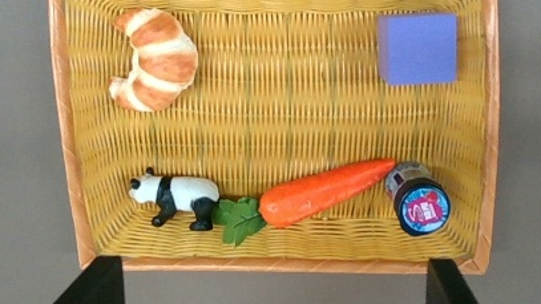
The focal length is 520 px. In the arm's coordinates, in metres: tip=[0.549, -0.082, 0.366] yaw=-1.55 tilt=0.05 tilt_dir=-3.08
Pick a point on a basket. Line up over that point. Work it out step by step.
Basket: at (290, 101)
Spot straight below the gripper: (296, 107)
Offset right in the picture ≈ -0.006 m
Offset up in the picture ≈ 0.006 m
Picture right, in the arm's axes = (cos(yaw), sin(yaw)) = (cos(-1.55), sin(-1.55)) = (0.021, -1.000)
Picture up, in the arm's axes = (-sin(yaw), cos(yaw)) = (1.000, 0.021)
Move = offset right × picture right + offset up × picture up = -0.006 × (0.021, -1.000) + 0.006 × (1.000, 0.021) = (0.006, 0.006) m
New position = tip + move = (0.549, -0.082) + (0.006, 0.006) = (0.555, -0.076) m
Length of the move = √(0.006² + 0.006²) = 0.008 m
Lined up already (within 0.02 m)? 0.008 < 0.02, so yes
